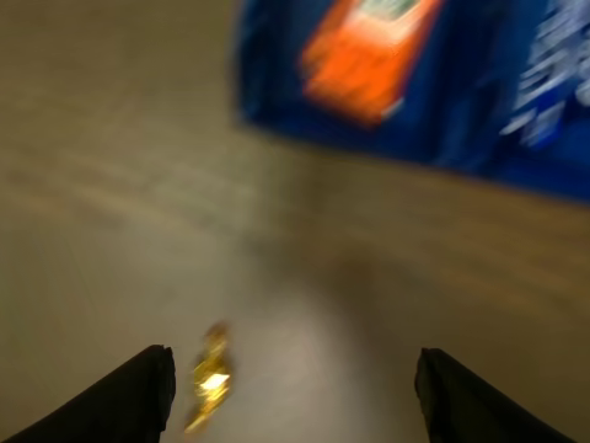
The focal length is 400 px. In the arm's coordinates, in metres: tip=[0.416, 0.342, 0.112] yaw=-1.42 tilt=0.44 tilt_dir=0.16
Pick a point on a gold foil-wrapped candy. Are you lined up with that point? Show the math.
Gold foil-wrapped candy: at (213, 371)
Spot straight below the gripper: (303, 270)
Error right in the picture ~ -0.048 m
Error up in the picture ~ -0.056 m
Picture right, in the arm's axes = (cos(yaw), sin(yaw)) = (cos(-1.42), sin(-1.42)) = (0.150, -0.989)
Picture up, in the arm's axes = (-sin(yaw), cos(yaw)) = (0.989, 0.150)
Move = error right * picture right + error up * picture up = -0.048 * (0.150, -0.989) + (-0.056) * (0.989, 0.150) = (-0.063, 0.039) m
Goal = tip + move = (0.416, 0.342) + (-0.063, 0.039) = (0.353, 0.381) m
Length of the move = sqrt((-0.063)**2 + 0.039**2) = 0.074 m
Lined up (within 0.02 m)? 0.074 >= 0.02, so no
